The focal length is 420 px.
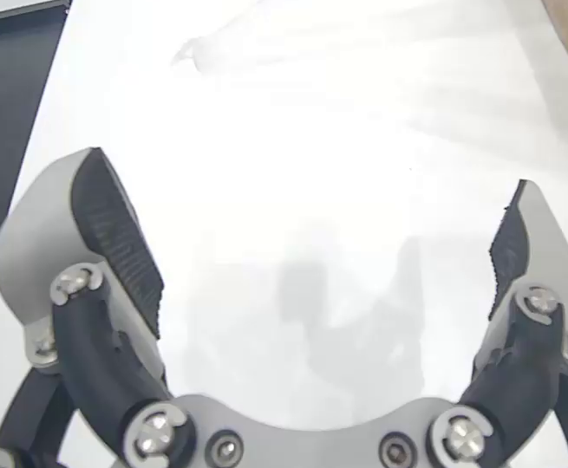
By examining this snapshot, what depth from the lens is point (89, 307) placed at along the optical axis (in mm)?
79

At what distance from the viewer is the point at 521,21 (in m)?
0.243

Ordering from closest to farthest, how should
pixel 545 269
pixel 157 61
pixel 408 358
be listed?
1. pixel 545 269
2. pixel 408 358
3. pixel 157 61

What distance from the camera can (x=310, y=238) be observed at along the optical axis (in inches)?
9.26

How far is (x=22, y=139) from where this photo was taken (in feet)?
1.688

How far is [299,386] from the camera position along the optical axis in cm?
21.8

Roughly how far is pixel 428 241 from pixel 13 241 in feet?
0.623

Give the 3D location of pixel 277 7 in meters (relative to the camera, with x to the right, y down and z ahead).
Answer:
(-0.006, -0.167, 0.284)

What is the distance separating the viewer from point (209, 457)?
63 millimetres

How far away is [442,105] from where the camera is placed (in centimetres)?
23.9

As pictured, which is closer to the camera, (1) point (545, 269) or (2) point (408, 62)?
(1) point (545, 269)

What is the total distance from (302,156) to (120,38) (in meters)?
0.178

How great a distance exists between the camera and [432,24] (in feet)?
0.839

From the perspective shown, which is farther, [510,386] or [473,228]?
[473,228]

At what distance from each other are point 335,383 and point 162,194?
14.6 centimetres

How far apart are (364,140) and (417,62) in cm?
6.7

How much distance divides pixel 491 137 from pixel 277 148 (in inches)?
4.97

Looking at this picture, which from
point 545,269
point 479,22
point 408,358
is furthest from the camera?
point 479,22

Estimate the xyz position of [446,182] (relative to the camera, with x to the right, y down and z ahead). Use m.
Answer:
(0.091, -0.029, 0.227)

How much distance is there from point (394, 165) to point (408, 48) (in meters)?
0.086

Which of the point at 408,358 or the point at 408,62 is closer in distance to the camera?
the point at 408,358

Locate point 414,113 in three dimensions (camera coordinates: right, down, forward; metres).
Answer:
(0.080, -0.073, 0.242)

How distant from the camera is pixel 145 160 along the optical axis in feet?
0.876
